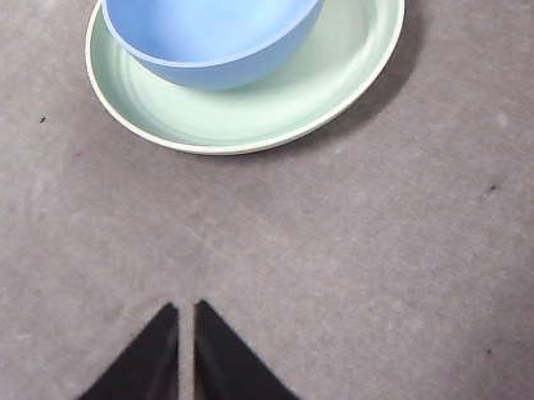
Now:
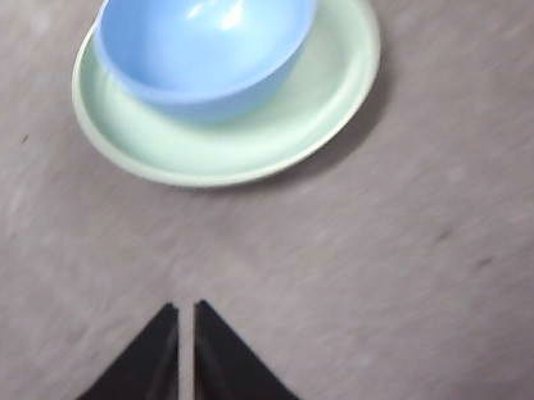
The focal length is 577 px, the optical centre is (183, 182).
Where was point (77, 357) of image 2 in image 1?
[115, 337]
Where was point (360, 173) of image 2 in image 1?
[396, 127]
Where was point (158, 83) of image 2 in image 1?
[172, 51]
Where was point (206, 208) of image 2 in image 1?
[235, 176]
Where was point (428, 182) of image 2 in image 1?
[470, 131]
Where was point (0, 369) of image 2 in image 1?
[38, 354]
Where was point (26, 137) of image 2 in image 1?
[44, 118]
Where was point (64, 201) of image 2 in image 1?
[89, 180]
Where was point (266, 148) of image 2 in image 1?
[294, 108]
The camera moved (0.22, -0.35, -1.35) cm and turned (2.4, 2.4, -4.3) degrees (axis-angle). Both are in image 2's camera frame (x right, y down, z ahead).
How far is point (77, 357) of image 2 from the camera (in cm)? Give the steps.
In image 1: (115, 337)
Lens distortion: small
Corrected for the turn = (115, 337) rotated by (-2.4, -2.4, 4.3) degrees = (77, 358)
Parallax in y = 358 - 357 = 1 px, too small to triangulate
Depth ≈ 32.3 cm
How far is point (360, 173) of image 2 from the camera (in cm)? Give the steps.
In image 1: (396, 127)
Lens distortion: small
Corrected for the turn = (396, 127) rotated by (-2.4, -2.4, 4.3) degrees = (371, 167)
Parallax in x = 371 - 360 = 11 px
Pixels from centre = 371 - 183 = 188 px
Depth = (focal length × move right - pixels from centre × move ahead) / parallax = (577 × 0.22 - 188 × (-1.35)) / 11 = (126.94 - (-253.8)) / 11 = 380.74 / 11 = 34.6 cm
